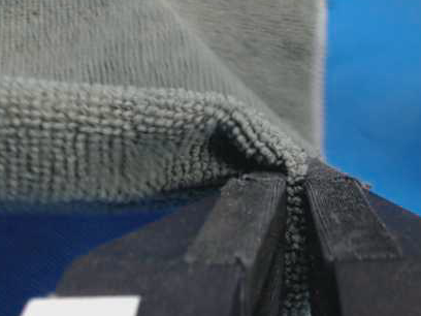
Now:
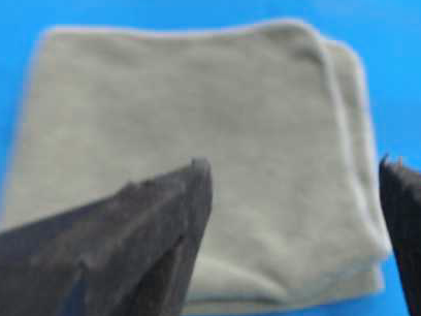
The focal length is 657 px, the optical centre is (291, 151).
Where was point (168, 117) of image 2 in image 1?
out of view
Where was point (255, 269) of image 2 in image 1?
out of view
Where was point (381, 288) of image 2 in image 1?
out of view
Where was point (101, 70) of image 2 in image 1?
out of view
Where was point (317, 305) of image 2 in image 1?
out of view
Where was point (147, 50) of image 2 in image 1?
out of view
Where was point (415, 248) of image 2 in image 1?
on the gripper
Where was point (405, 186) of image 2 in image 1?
on the gripper
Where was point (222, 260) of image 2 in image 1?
out of view
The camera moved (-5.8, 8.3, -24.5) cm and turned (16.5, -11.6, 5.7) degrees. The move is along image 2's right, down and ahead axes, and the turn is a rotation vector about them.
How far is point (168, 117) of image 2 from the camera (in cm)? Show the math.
Match in image 1: out of view, so can't triangulate
Estimated depth ≈ 47.4 cm
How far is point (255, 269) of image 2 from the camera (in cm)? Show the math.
Match in image 1: out of view, so can't triangulate
Estimated depth ≈ 39.7 cm
